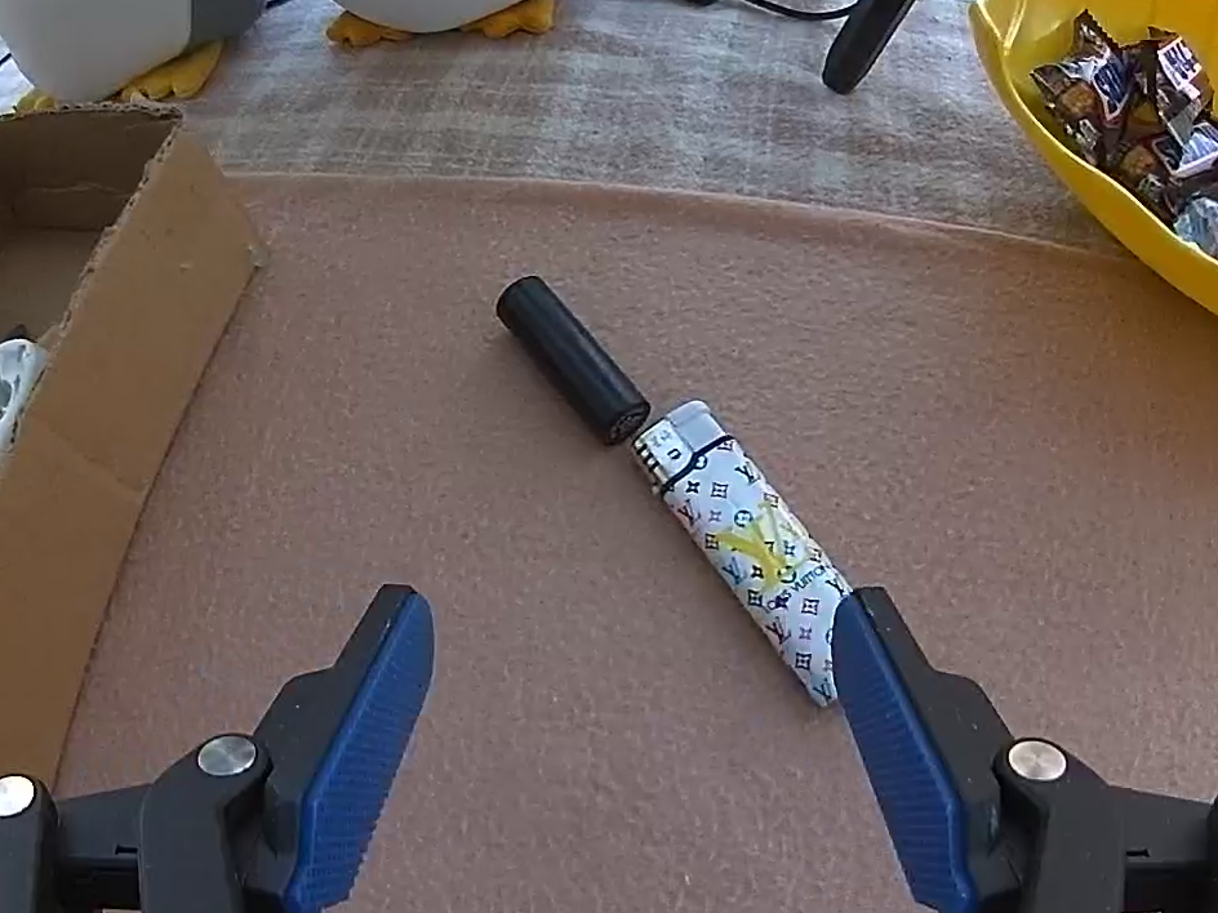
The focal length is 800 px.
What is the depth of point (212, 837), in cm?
6.0
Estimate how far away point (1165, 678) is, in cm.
16.2
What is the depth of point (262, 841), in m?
0.065
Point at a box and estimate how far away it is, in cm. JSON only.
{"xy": [127, 298], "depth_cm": 18.7}
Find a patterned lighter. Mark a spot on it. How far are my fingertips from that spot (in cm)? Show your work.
Where the fingertips would meet: pixel (637, 613), depth: about 12.9 cm
Patterned lighter: pixel (765, 555), depth: about 18.1 cm
Ahead = object depth - fingertip depth = 18.1 - 12.9 = 5.2 cm
Right of the fingertips: about 3.0 cm
Down from the fingertips: about 0.1 cm
Distance = sqrt(ahead^2 + right^2 + down^2) = sqrt(5.2^2 + 3.0^2 + 0.1^2) = 6.0 cm
